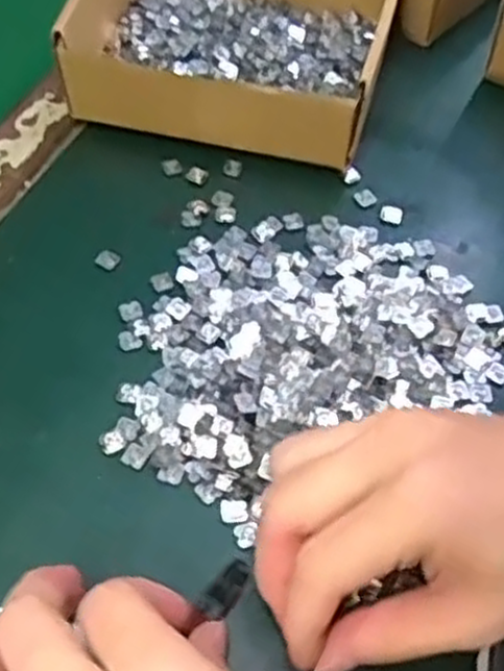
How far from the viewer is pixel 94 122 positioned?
0.467 metres

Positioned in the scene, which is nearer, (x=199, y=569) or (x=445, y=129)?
(x=199, y=569)

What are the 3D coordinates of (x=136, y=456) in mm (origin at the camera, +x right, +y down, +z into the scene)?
(-51, 53, 359)

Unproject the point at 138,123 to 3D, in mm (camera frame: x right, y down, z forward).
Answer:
(-62, -117, 457)

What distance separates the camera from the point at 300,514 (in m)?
0.283

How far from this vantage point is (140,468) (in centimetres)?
35.6

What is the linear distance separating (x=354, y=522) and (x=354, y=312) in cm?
15.2

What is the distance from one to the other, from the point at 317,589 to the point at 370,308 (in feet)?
0.550

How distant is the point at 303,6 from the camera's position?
0.523m

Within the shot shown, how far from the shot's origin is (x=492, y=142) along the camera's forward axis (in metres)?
0.483

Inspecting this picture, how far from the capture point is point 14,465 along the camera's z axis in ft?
1.162

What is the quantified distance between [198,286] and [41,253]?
83 mm

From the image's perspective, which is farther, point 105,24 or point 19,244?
point 105,24

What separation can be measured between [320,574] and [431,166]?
0.274 metres

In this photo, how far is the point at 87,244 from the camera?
42.6 cm

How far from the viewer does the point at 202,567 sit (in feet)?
1.088

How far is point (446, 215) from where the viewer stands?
1.457 feet

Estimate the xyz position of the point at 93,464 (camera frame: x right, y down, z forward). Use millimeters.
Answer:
(-69, 56, 356)

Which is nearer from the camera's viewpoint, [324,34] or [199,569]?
[199,569]

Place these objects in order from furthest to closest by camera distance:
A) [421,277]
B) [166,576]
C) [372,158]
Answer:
[372,158]
[421,277]
[166,576]

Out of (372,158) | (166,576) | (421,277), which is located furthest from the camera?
(372,158)

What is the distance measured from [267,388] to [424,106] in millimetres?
218

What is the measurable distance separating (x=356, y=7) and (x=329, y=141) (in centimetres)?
13.1
